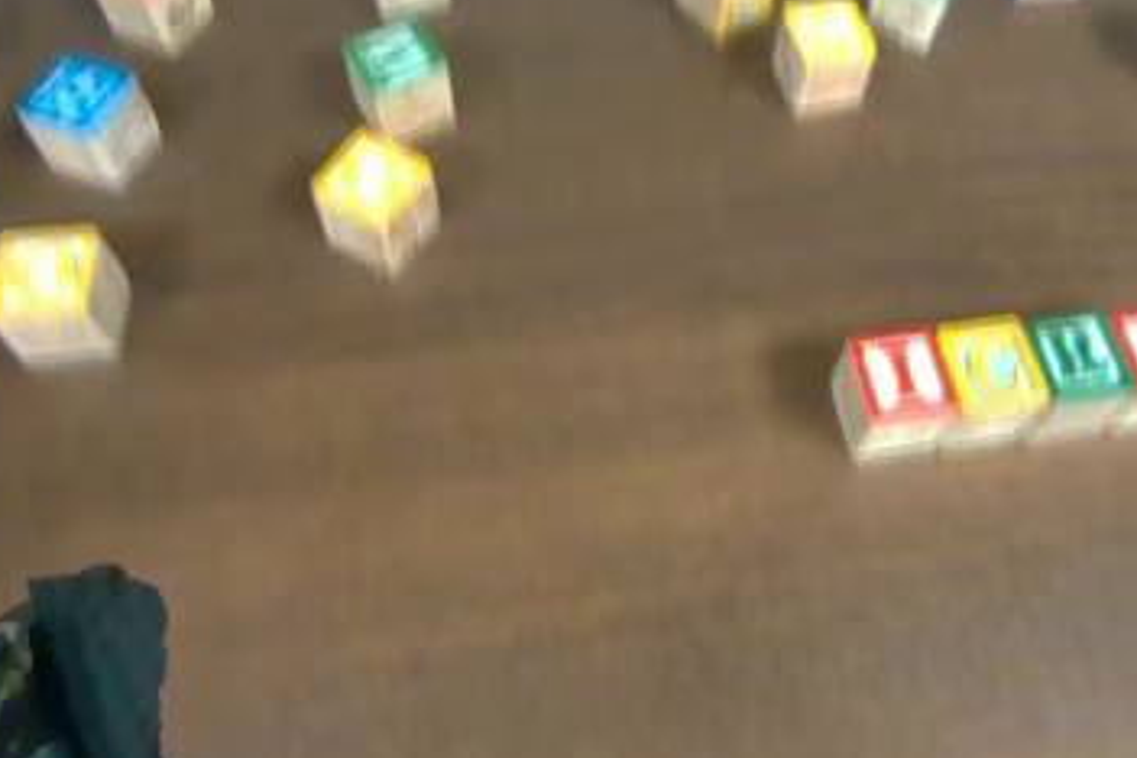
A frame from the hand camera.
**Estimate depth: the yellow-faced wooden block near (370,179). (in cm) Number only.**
36.4

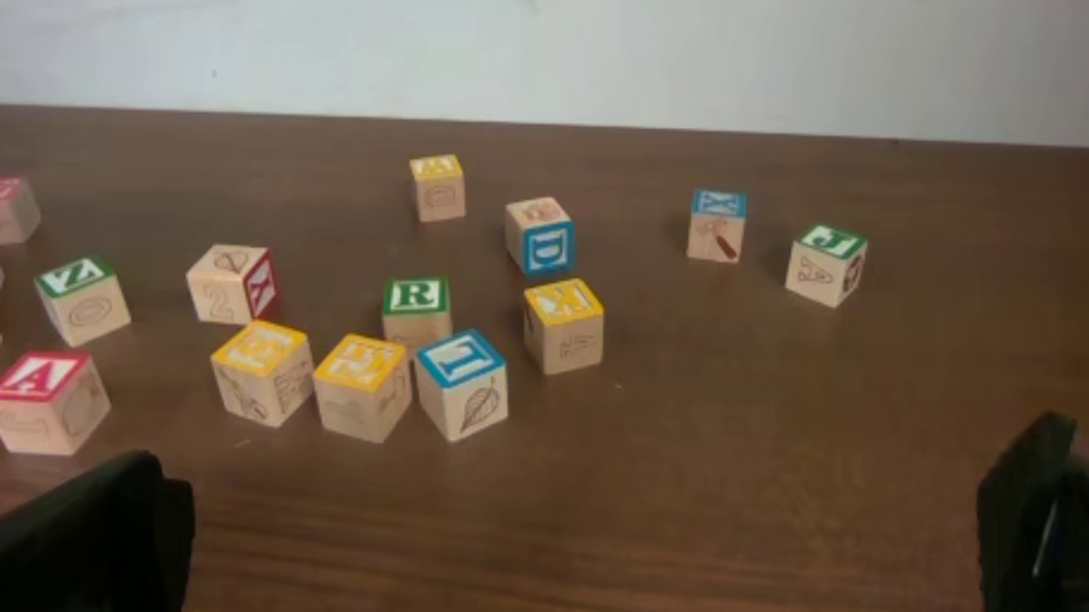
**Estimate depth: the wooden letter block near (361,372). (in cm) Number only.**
32.8

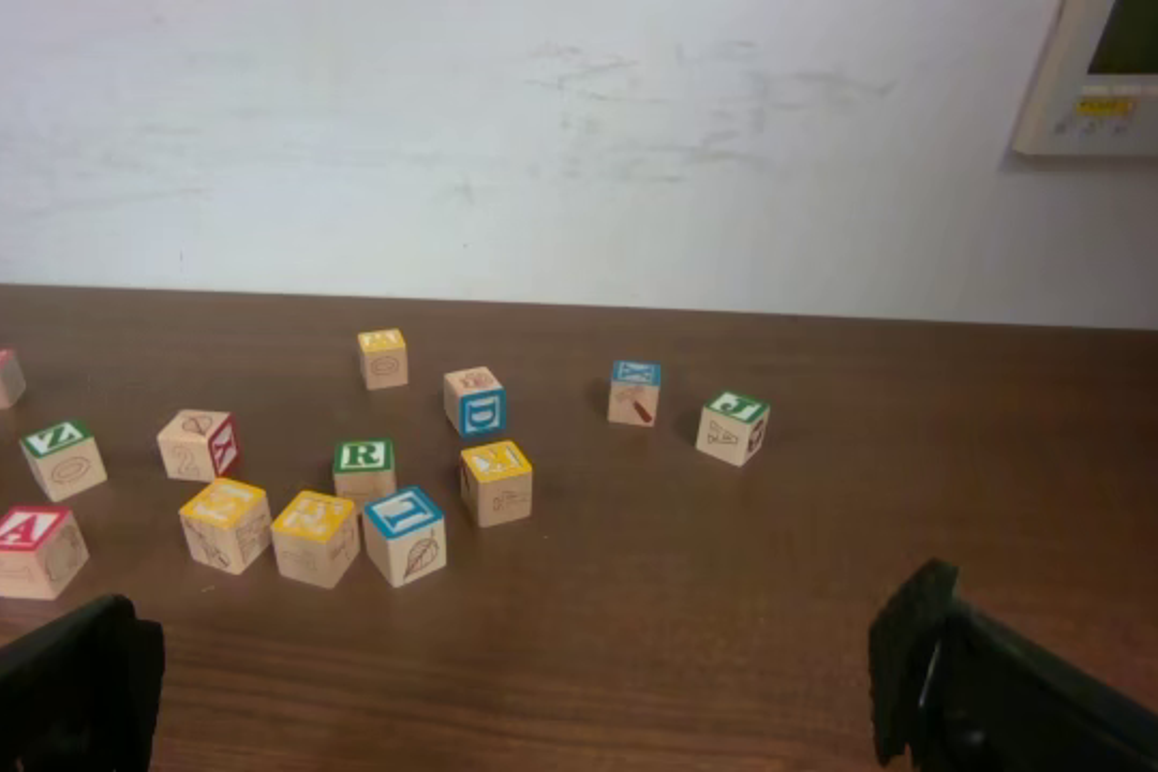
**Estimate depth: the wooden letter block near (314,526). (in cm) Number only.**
32.7

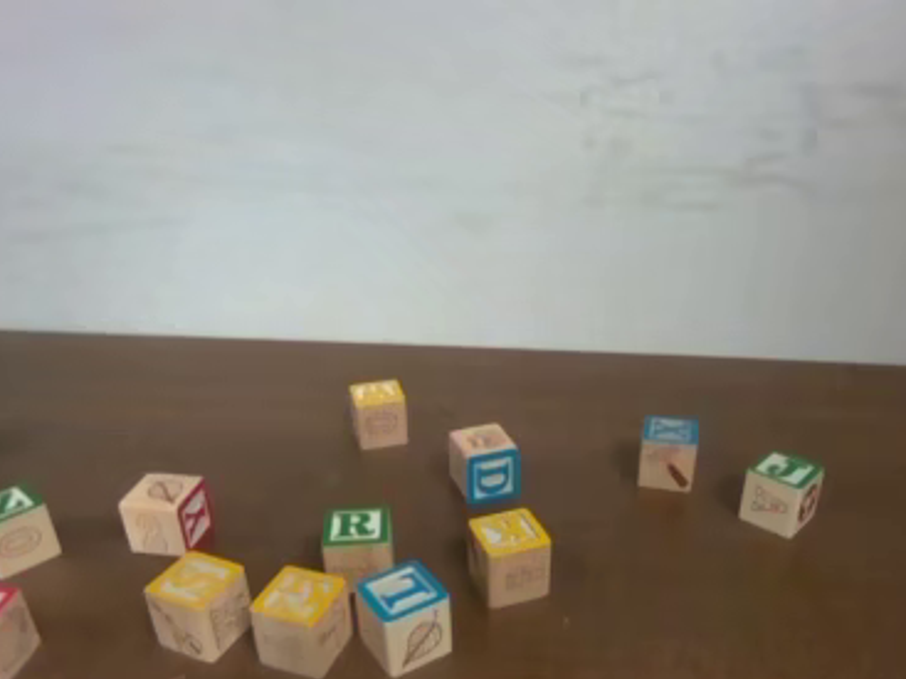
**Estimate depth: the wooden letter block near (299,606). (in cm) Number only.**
32.8

